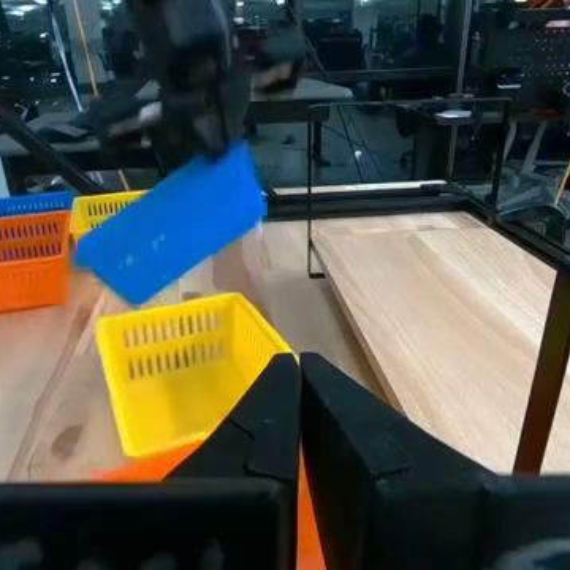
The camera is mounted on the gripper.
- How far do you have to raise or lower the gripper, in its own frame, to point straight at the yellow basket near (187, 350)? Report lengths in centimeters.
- Down 13.2 cm.
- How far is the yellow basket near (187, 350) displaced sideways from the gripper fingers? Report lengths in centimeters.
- Left 6.0 cm.
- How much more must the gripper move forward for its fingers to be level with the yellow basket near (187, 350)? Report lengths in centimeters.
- 26.3 cm.
